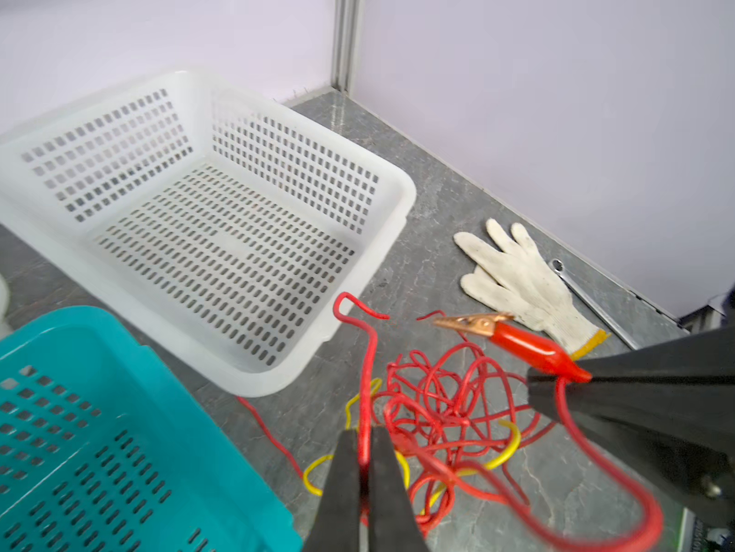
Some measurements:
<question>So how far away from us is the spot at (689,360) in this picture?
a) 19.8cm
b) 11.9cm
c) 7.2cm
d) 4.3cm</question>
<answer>b) 11.9cm</answer>
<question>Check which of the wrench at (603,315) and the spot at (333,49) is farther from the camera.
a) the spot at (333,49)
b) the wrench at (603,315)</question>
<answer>a) the spot at (333,49)</answer>
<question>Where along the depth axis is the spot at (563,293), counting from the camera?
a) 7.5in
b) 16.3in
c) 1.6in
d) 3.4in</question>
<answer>b) 16.3in</answer>
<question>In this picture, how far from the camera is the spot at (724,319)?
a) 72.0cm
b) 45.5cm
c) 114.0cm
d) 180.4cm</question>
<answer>b) 45.5cm</answer>
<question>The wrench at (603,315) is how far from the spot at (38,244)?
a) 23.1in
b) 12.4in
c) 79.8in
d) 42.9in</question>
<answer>a) 23.1in</answer>
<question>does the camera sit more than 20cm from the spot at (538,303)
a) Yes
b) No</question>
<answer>a) Yes</answer>
